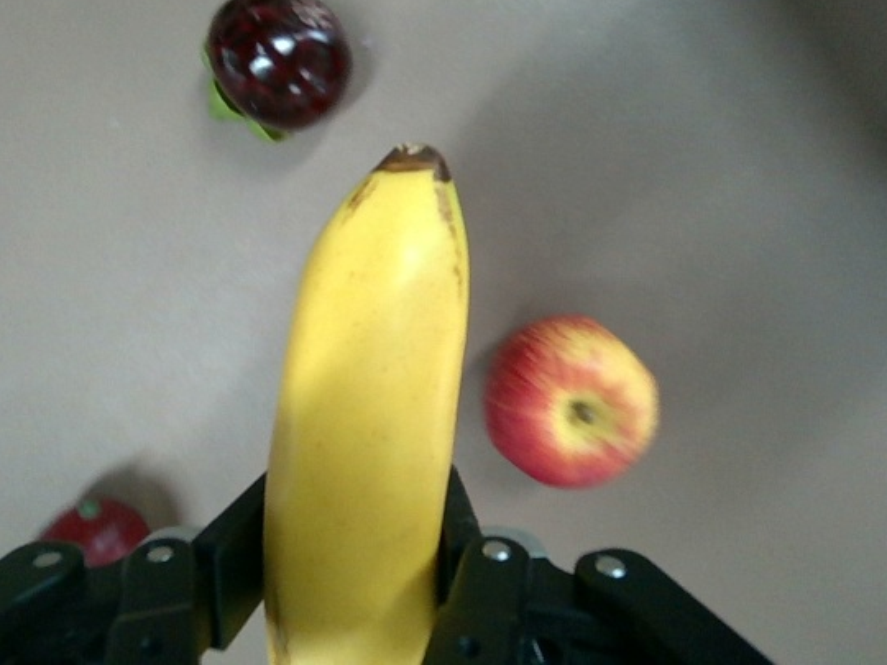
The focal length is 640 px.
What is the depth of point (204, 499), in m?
0.336
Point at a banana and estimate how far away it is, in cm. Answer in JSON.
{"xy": [362, 419], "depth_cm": 12.0}
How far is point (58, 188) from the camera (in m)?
0.312
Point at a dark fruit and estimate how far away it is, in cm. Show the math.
Pixel: (276, 58)
Edge pixels: (212, 19), (341, 94)
Apparent span = sqrt((341 - 212)^2 + (94 - 19)^2) = 149 px
Real span ≈ 5.9 cm
Depth = focal length * real span / apparent span = 640 * 5.9 / 149 = 25.3 cm
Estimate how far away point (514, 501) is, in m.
0.337
